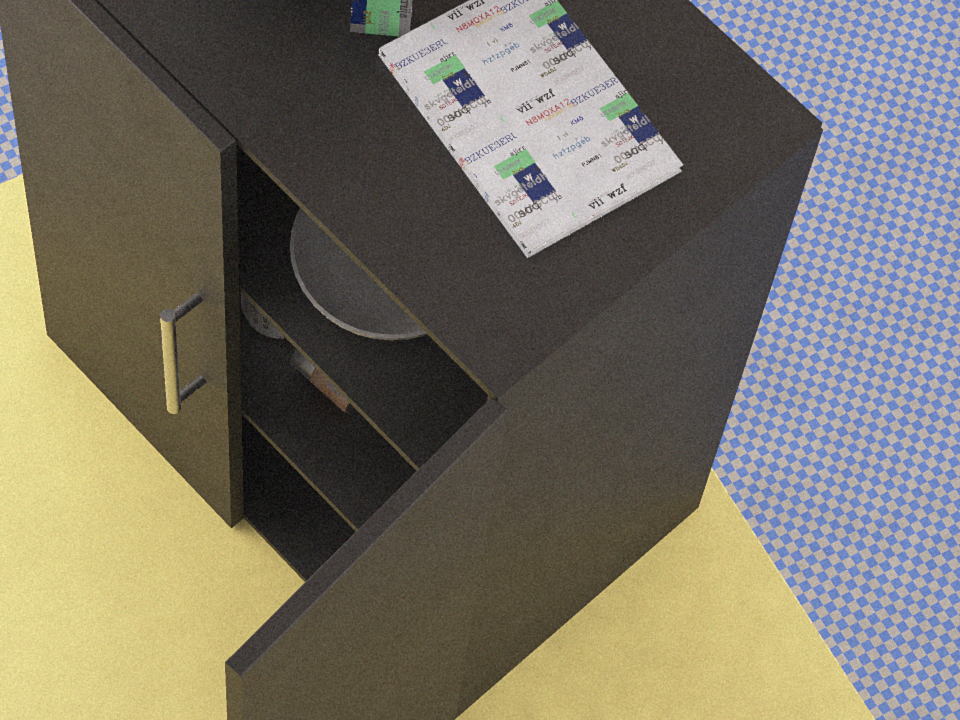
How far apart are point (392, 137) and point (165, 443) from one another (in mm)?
637

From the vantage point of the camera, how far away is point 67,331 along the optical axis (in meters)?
2.57

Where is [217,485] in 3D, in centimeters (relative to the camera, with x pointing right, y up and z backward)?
(-21.8, -10.4, -251.3)

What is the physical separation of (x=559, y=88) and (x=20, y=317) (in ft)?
2.60

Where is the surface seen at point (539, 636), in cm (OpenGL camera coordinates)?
(5.0, -23.0, -251.4)

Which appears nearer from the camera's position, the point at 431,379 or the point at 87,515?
the point at 431,379

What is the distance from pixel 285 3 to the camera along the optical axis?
2.04 meters

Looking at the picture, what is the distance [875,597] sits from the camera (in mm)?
3316

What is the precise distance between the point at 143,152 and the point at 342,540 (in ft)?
1.83

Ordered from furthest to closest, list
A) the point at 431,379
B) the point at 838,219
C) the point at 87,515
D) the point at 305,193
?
the point at 838,219, the point at 87,515, the point at 431,379, the point at 305,193

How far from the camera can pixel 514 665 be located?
2.52 m

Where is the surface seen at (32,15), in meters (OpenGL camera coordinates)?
(-0.312, 0.240, -2.105)

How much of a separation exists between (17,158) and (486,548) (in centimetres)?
146.5

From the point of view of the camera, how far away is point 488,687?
2513mm

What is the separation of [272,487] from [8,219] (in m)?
0.35

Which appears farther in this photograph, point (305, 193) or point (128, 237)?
point (128, 237)

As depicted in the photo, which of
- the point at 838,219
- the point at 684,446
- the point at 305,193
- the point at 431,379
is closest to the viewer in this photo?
the point at 305,193

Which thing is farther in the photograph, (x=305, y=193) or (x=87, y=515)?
(x=87, y=515)

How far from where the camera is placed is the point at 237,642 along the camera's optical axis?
252.6 centimetres

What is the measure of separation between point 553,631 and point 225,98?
0.71m

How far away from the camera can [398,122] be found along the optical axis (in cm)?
200.0

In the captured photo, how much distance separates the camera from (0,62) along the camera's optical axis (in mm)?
3538

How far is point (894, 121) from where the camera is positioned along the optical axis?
3580 millimetres
